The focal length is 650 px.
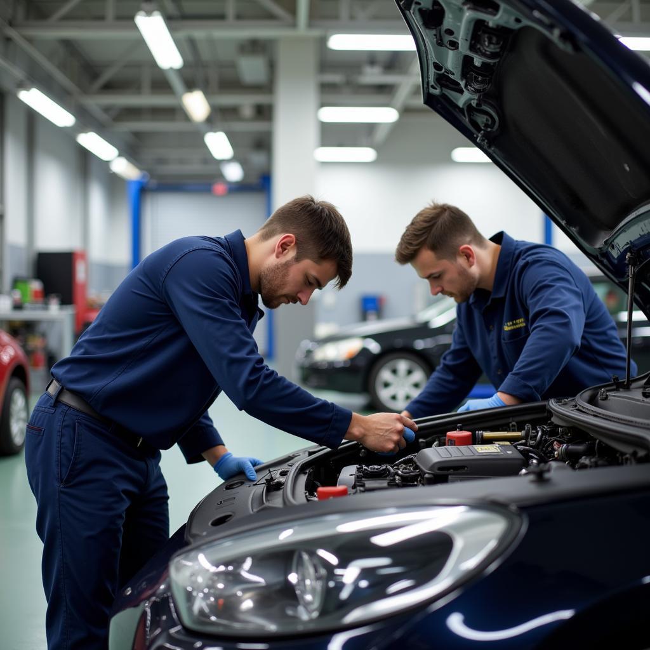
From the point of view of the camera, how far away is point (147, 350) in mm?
1537

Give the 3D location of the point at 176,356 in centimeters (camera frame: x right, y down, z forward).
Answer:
(-35, 7, 154)

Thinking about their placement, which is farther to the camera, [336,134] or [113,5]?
[336,134]

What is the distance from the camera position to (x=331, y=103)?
1103 cm

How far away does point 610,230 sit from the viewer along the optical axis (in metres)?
1.66

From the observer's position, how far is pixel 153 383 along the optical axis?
1.54m

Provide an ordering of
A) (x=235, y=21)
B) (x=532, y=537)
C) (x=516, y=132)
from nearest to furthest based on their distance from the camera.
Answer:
(x=532, y=537)
(x=516, y=132)
(x=235, y=21)

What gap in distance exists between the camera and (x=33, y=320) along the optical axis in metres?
9.52

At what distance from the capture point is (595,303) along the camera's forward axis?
2268 mm

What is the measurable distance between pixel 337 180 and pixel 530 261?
11.5m

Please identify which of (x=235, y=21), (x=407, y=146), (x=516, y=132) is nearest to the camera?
(x=516, y=132)

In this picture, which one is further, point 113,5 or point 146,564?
point 113,5

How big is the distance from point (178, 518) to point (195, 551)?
2.35 meters

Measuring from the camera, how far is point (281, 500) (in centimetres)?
126

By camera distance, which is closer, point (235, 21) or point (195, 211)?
point (235, 21)

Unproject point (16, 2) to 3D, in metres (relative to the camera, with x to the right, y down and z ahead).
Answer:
(-3.91, -4.10, 8.26)

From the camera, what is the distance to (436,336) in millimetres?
6090

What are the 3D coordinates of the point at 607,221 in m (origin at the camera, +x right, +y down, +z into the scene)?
(0.72, -0.26, 1.65)

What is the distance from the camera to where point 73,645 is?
1.43 m

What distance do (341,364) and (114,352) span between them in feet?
15.2

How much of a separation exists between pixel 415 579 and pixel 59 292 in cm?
1106

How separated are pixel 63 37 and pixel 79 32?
0.96 metres

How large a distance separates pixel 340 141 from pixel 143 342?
42.4 feet
